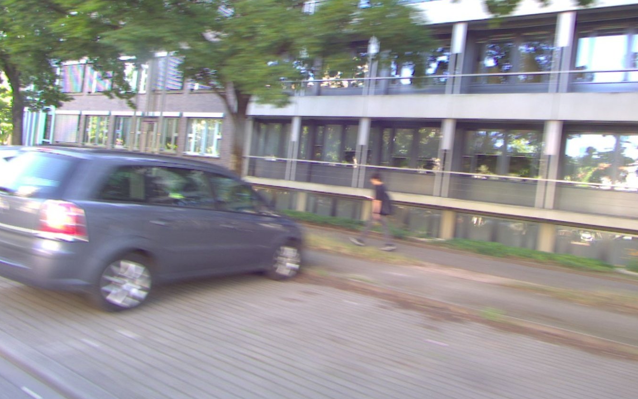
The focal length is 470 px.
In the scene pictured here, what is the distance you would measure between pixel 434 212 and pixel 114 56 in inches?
499

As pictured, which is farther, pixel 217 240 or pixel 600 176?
pixel 600 176

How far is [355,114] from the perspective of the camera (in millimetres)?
19882

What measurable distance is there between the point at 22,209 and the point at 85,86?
114ft

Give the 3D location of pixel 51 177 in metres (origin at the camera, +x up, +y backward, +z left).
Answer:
(0.19, -4.64, 2.50)

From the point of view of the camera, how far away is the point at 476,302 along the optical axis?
6467 mm

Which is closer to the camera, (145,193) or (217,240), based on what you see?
(145,193)

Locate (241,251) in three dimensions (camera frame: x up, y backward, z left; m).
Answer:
(-0.66, -6.23, 1.00)

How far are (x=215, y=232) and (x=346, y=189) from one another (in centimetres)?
1431

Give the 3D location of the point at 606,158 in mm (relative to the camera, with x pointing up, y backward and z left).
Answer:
(1354, -15239, -9809)

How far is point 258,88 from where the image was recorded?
353 inches

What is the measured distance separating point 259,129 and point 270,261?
18829 millimetres

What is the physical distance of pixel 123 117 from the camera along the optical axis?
106 feet

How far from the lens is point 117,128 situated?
32.8m

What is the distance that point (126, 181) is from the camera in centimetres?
523

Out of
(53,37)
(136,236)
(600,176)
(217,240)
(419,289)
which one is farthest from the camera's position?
(600,176)

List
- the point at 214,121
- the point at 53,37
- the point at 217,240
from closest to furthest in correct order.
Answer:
1. the point at 217,240
2. the point at 53,37
3. the point at 214,121

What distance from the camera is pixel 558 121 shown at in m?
15.1

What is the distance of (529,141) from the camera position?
1681cm

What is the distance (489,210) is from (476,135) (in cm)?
328

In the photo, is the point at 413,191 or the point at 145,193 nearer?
the point at 145,193

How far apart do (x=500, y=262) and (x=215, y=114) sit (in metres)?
19.5

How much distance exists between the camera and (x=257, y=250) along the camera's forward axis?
6.53 metres
